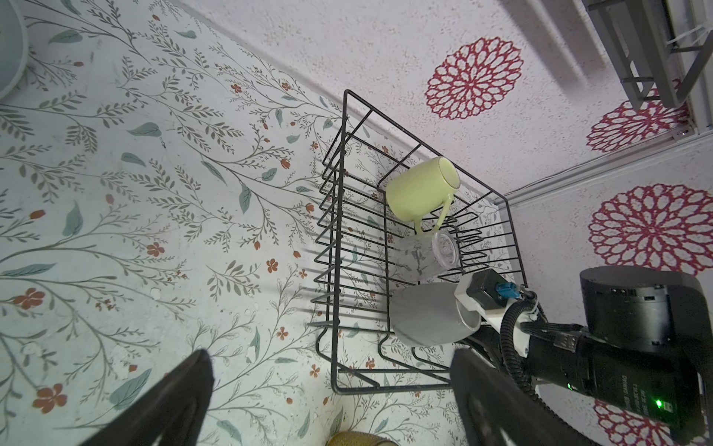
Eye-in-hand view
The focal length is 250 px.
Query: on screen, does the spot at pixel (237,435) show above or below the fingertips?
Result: Below
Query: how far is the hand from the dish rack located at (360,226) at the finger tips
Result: 32.8 centimeters
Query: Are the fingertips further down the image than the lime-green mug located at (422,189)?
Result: Yes
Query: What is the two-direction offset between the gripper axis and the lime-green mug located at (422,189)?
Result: Right by 13.2 centimeters, then down by 5.0 centimeters
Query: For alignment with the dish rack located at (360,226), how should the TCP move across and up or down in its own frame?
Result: Right by 3.5 centimeters, then down by 10.9 centimeters
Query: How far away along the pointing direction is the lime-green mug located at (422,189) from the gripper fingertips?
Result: 31.5 centimeters
